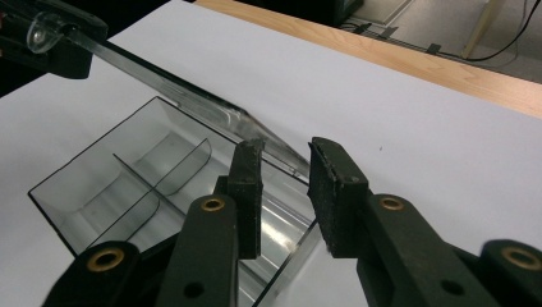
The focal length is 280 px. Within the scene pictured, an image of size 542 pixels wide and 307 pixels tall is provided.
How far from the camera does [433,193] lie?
0.212 meters

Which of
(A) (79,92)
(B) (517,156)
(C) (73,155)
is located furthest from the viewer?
(A) (79,92)

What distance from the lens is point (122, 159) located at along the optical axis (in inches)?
9.81

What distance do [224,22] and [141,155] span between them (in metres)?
0.254

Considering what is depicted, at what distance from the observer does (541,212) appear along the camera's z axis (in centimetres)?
19.3

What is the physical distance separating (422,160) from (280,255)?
0.463 feet

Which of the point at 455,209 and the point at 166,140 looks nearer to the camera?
the point at 455,209

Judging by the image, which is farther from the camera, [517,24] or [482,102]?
[517,24]

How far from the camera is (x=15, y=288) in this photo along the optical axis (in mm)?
207

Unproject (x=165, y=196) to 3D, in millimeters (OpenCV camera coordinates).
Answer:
(-88, 36, 234)

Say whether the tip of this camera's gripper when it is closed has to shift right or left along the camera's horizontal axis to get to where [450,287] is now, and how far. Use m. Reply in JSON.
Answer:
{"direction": "right", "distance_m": 0.023}

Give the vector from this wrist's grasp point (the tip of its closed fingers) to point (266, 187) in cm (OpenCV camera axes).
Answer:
(-1.2, 2.2, 11.8)

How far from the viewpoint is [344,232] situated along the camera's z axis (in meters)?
0.078

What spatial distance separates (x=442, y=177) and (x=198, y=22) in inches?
15.40

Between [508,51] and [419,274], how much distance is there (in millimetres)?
1674

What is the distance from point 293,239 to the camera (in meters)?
0.201

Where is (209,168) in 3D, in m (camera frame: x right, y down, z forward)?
(-0.055, 0.013, 0.249)

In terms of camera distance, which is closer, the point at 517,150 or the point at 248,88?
the point at 517,150

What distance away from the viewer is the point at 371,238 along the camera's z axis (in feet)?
0.225

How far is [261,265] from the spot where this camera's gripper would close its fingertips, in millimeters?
109

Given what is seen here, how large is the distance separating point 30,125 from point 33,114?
0.021 metres

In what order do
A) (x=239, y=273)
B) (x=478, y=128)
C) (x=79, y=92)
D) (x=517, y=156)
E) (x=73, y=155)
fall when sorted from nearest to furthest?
(x=239, y=273) < (x=517, y=156) < (x=478, y=128) < (x=73, y=155) < (x=79, y=92)

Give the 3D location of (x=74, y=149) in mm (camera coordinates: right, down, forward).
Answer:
(-206, -4, 290)

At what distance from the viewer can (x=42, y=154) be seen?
29.1cm

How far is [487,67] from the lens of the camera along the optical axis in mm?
1217

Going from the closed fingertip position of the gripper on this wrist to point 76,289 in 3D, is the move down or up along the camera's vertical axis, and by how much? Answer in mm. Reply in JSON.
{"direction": "down", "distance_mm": 18}

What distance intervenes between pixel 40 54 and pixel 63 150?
16.5 cm
